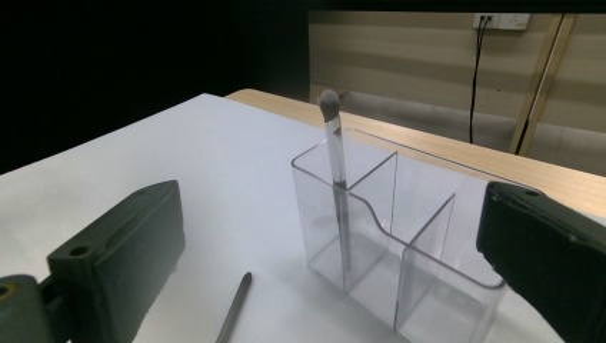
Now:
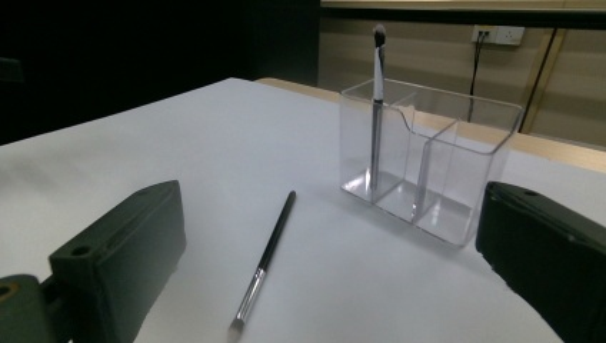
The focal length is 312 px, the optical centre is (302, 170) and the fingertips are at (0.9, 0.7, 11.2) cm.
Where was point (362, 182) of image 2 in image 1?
[332, 260]
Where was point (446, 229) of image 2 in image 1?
[442, 337]
